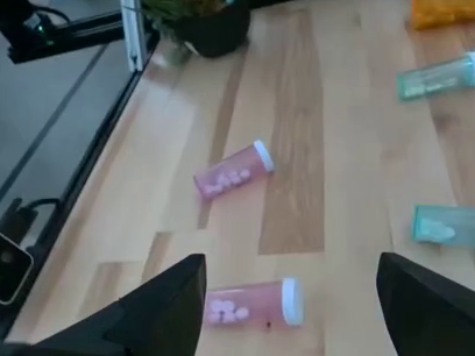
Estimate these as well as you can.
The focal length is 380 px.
For my depth test, please say which of the cap at column 291, row 284 and the pink bottle at column 249, row 163 is the farther object.
Answer: The pink bottle
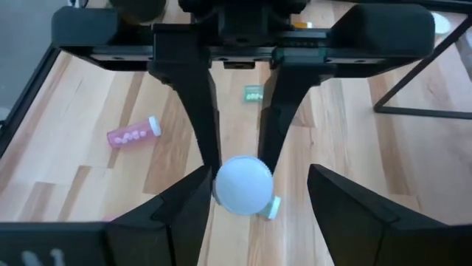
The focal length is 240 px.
For my depth test, please say which of the pink bottle at column 143, row 130 and the white cap at column 243, row 191 is the farther object.
Answer: The pink bottle
